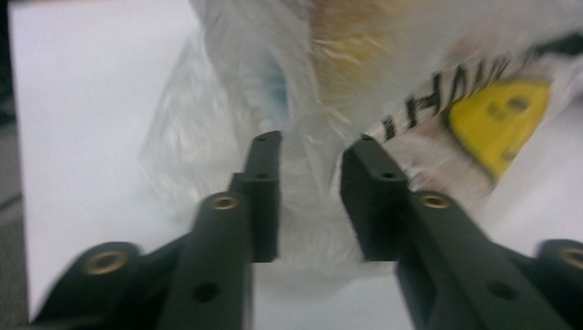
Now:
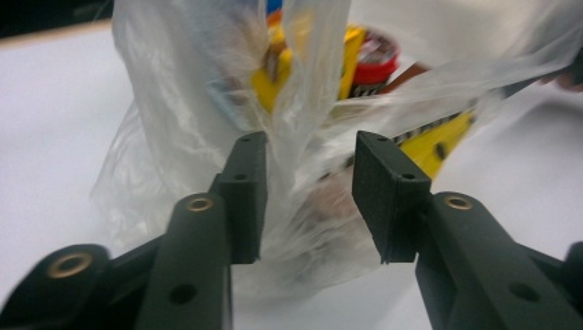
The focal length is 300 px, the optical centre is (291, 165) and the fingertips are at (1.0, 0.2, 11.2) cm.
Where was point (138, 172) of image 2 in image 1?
[188, 136]
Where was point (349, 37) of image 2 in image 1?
out of view
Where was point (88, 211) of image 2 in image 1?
[137, 170]
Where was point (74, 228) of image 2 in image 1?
[122, 187]
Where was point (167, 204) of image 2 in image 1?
[218, 172]
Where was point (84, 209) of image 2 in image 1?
[132, 167]
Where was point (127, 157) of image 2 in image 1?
[177, 118]
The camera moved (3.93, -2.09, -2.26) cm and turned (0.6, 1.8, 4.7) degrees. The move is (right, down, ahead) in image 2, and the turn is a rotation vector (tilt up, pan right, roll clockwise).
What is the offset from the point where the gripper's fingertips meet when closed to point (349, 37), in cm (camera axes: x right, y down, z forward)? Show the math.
In image 1: out of view, so can't triangulate
Depth by eye ≈ 18.2 cm
Right of the camera = (x - centre x) · depth / focal length = (349 - 291) · 18.2 / 300 = 3.5 cm
Down from the camera = (y - centre y) · depth / focal length = (37 - 165) · 18.2 / 300 = -7.8 cm
From the fingertips = (right, down, depth) - fingertips = (3.5, -7.8, 18.2) - (1.0, 0.2, 11.2) = (2.5, -8.0, 7.0) cm
Is that point where the fingertips would close? no
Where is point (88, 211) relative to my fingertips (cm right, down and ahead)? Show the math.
In image 1: (137, 170)
Lens distortion: small
Without the rotation = (137, 170) rotated by (-0.6, -1.8, -4.7) degrees = (126, 186)
Shift in x = 126 - 88 = 38 px
Pixels from centre = 126 - 291 = -165 px
Depth = (focal length · move right - pixels from centre · move ahead) / shift = (300 · 3.93 - (-165) · (-2.26)) / 38 = (1179 - 372.9) / 38 = 806.1 / 38 = 21.2 cm
Right of the camera ≈ -14.5 cm
Down from the camera ≈ 3.3 cm
From the fingertips = (right, down, depth) - fingertips = (-14.5, 3.3, 21.2) - (1.0, 0.2, 11.2) = (-15.5, 3.1, 10.0) cm
Is that point where the fingertips would close? no
